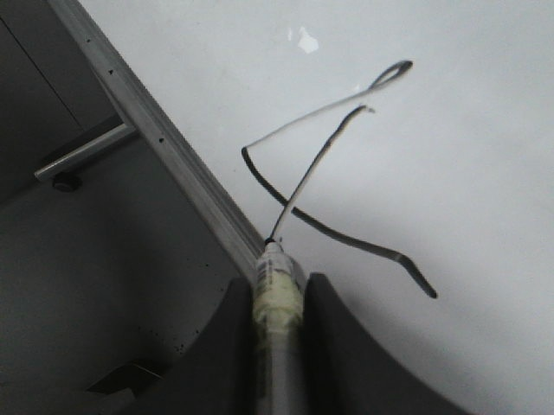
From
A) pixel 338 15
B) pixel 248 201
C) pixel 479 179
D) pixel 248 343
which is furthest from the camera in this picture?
pixel 248 201

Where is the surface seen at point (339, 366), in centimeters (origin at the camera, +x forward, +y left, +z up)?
(7.5, -1.0, -3.0)

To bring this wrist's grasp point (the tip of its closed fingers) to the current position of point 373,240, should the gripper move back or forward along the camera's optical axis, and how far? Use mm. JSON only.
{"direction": "forward", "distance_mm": 42}

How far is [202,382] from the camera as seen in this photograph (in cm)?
7.0

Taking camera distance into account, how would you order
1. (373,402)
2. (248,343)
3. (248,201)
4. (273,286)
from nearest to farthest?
(373,402) < (248,343) < (273,286) < (248,201)

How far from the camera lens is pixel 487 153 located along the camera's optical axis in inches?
5.29

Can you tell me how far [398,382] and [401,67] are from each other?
4.39 inches

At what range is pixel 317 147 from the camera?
0.558ft

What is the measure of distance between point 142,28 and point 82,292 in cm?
88.1

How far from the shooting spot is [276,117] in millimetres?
181

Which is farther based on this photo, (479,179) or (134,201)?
(134,201)

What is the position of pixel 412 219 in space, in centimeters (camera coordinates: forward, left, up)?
(15.0, -4.7, -0.7)

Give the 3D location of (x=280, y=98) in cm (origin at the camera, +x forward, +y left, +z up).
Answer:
(17.9, 0.0, 4.2)

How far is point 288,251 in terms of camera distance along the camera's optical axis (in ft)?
0.598

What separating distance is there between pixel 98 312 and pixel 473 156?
97.4cm

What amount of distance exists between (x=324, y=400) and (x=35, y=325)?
3.537ft

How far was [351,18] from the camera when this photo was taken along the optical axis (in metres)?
0.157

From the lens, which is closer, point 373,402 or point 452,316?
point 373,402

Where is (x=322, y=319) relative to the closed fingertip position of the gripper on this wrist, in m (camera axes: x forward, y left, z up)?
(-0.026, -0.008, 0.006)

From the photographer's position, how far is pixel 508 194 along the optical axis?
0.433ft

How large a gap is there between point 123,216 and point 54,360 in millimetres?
342

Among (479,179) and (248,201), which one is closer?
(479,179)

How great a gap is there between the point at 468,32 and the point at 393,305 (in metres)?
0.096

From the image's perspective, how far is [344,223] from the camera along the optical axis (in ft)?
0.545

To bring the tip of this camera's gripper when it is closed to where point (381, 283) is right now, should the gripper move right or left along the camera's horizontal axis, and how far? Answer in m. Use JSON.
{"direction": "right", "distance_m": 0.037}

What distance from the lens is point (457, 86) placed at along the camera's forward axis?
0.138 m

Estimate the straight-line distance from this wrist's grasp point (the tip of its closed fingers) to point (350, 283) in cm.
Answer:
5.6
